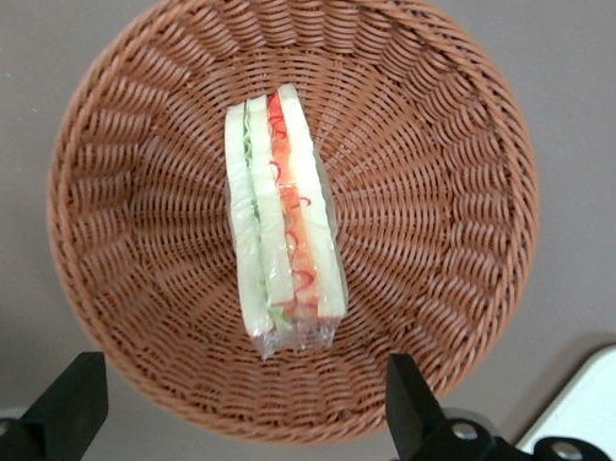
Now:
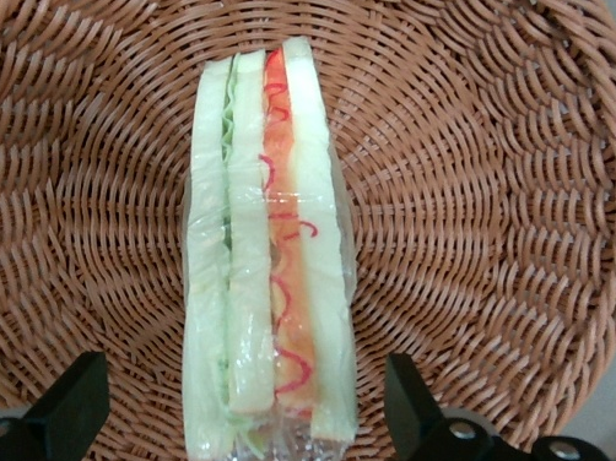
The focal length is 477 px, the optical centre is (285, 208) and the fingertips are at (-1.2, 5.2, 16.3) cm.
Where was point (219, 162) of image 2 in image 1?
[245, 169]
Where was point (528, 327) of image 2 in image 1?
[473, 266]
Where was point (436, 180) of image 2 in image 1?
[394, 170]
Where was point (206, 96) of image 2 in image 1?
[231, 129]
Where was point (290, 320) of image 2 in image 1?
[299, 252]
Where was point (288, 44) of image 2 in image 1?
[281, 89]
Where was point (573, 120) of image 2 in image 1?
[475, 117]
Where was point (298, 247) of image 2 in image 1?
[300, 211]
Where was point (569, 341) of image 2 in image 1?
[498, 268]
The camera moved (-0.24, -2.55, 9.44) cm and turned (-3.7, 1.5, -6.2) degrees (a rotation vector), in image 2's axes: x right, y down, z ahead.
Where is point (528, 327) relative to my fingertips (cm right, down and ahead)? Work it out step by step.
Same point in image 1: (473, 266)
Lens distortion: small
With the camera's turn undone = (473, 266) rotated by (3.7, -1.5, 6.2) degrees = (452, 254)
Shift in x = 452 - 528 = -76 px
Pixels from centre = 452 - 285 = 167 px
Depth = (focal length * move right - pixels from centre * move ahead) / shift = (477 * (-0.24) - 167 * 9.44) / (-76) = (-114.48 - 1576.48) / (-76) = -1690.96 / (-76) = 22.2 cm
Right of the camera = (x - centre x) * depth / focal length = (528 - 285) * 22.2 / 477 = 11.3 cm
Down from the camera = (y - centre y) * depth / focal length = (327 - 208) * 22.2 / 477 = 5.5 cm
Offset = (right, down, depth) - fingertips = (11.3, 5.5, 22.2) - (-1.2, 5.2, 16.3) = (12.5, 0.3, 5.9) cm
If I closed now, would that point be between the fingertips? no
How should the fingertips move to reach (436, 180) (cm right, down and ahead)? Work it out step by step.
Same point in image 1: (394, 170)
Lens distortion: small
With the camera's turn undone = (394, 170) rotated by (3.7, -1.5, 6.2) degrees = (387, 151)
Shift in x = 387 - 436 = -49 px
Pixels from centre = 387 - 285 = 102 px
Depth = (focal length * move right - pixels from centre * move ahead) / shift = (477 * (-0.24) - 102 * 9.44) / (-49) = (-114.48 - 962.88) / (-49) = -1077.36 / (-49) = 22.0 cm
Right of the camera = (x - centre x) * depth / focal length = (436 - 285) * 22.0 / 477 = 7.0 cm
Down from the camera = (y - centre y) * depth / focal length = (180 - 208) * 22.0 / 477 = -1.3 cm
Offset = (right, down, depth) - fingertips = (7.0, -1.3, 22.0) - (-1.2, 5.2, 16.3) = (8.2, -6.5, 5.7) cm
If I closed now, would that point be between the fingertips? no
